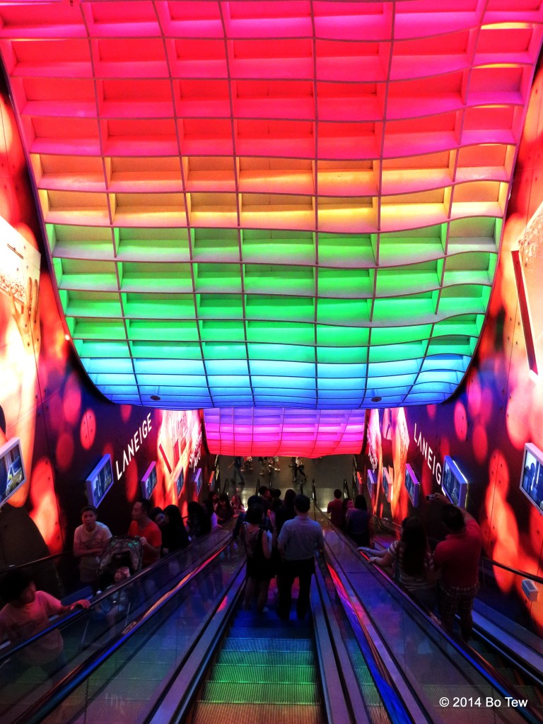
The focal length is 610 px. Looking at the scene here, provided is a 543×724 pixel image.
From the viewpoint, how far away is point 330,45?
7195mm

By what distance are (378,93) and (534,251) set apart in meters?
2.73

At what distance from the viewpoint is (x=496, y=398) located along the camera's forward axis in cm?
938

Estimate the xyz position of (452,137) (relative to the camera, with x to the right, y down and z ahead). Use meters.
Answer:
(2.31, -2.86, 7.83)

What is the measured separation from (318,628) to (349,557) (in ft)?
7.39

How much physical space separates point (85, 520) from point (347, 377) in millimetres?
6341

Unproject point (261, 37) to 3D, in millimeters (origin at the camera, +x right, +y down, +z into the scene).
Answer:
(-105, -3557, 6727)

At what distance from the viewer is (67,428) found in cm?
1042

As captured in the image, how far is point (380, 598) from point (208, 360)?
22.1 feet

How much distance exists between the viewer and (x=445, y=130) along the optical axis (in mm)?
7961

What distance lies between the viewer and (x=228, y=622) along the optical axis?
6551mm

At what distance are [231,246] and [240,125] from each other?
1.93 meters

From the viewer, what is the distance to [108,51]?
735cm

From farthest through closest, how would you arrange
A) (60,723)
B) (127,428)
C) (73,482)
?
(127,428)
(73,482)
(60,723)

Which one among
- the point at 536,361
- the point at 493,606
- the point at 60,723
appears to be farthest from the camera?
the point at 536,361

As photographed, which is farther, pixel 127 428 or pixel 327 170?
pixel 127 428

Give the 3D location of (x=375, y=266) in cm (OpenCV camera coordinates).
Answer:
(156, -143, 923)

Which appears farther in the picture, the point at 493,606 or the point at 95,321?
the point at 95,321

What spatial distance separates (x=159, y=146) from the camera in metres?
8.05

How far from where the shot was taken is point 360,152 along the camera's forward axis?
26.2 ft

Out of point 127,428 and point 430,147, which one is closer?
point 430,147

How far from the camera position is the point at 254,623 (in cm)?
684

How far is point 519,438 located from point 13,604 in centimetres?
649
